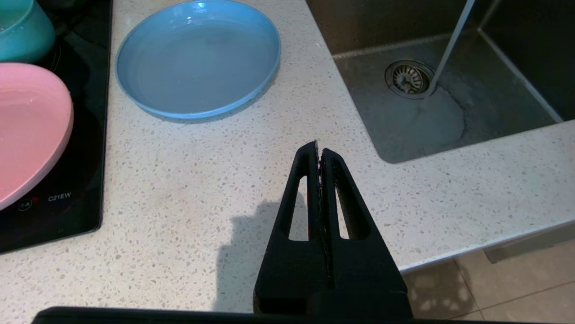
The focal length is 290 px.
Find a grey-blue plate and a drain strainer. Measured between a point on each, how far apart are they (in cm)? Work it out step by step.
Grey-blue plate: at (198, 56), depth ~ 37.7 cm
Drain strainer: at (408, 73), depth ~ 65.4 cm
Gap across the image ~ 39.6 cm
Depth gap = 65.4 - 37.7 = 27.7 cm
Total distance = sqrt(gap across the image**2 + depth gap**2) = sqrt(39.6**2 + 27.7**2) = 48.3 cm
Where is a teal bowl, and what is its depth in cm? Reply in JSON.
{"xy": [27, 28], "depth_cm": 33.4}
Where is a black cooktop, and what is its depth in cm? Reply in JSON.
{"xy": [56, 213], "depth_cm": 28.4}
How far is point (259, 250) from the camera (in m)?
0.275
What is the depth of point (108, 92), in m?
0.359
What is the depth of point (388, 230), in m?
0.280
